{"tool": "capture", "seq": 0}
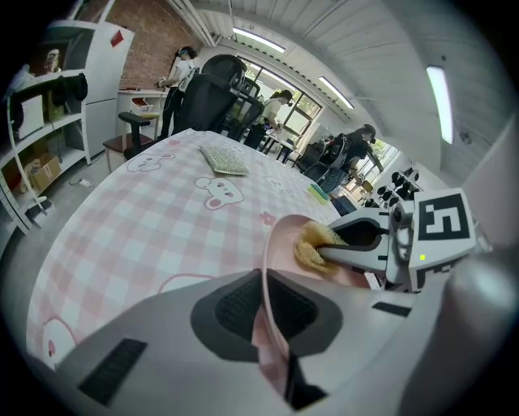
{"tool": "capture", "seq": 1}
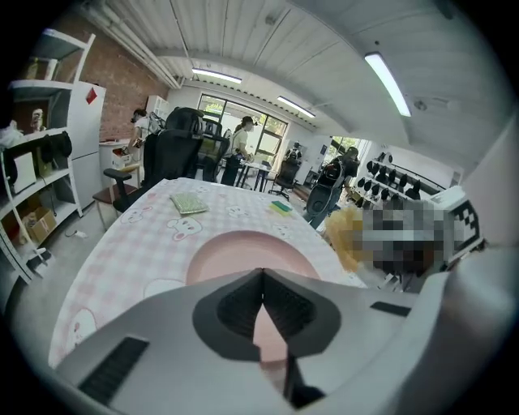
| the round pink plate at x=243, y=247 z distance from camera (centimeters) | 26.7 |
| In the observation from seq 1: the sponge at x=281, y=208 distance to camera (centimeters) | 51.4 |
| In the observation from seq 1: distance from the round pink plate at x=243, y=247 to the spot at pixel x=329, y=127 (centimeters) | 496.7 |
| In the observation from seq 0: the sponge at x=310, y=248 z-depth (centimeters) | 16.0 |
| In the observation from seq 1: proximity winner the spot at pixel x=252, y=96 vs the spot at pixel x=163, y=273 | spot at pixel x=163, y=273 |
